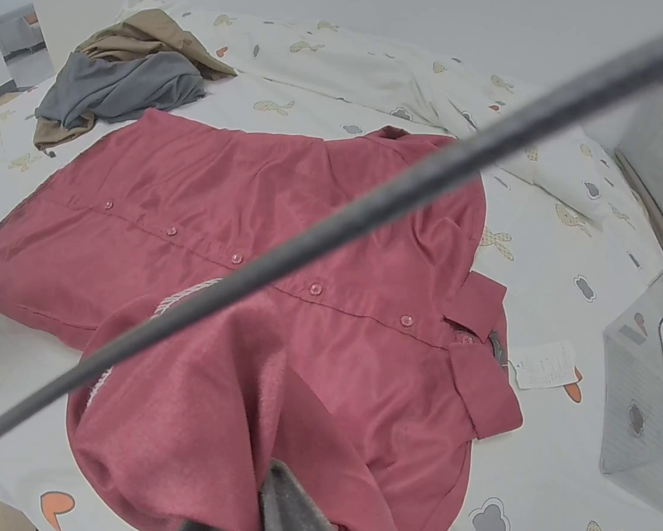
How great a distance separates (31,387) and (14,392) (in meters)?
0.022

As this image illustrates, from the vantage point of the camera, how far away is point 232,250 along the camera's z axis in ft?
1.066

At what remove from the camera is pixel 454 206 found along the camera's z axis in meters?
0.404

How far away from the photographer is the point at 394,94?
2.112 ft

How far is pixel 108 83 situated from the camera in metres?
0.458

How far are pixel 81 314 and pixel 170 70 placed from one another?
52.9cm

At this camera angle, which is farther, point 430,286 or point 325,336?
point 430,286

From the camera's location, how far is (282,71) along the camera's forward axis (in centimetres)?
71.3

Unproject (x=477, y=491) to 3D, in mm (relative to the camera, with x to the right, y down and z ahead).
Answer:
(135, 183, 218)

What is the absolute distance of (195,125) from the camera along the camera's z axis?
47.1cm

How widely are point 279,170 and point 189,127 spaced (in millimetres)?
220

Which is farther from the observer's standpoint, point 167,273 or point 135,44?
point 135,44

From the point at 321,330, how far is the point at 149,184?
311 millimetres

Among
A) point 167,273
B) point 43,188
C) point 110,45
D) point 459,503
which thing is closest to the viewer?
point 459,503

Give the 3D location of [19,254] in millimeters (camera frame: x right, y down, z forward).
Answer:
(-388, -29, 268)

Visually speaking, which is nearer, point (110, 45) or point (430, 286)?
point (430, 286)

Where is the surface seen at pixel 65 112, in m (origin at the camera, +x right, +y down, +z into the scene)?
(-0.501, -0.332, 0.444)

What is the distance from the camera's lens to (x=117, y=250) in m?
0.297

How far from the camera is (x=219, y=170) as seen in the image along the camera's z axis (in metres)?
0.384

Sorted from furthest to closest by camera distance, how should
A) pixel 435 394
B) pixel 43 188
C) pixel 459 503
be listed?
pixel 43 188
pixel 435 394
pixel 459 503

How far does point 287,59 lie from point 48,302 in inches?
29.58

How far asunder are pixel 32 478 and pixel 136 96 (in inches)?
25.00

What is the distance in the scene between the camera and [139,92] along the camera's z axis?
488 mm
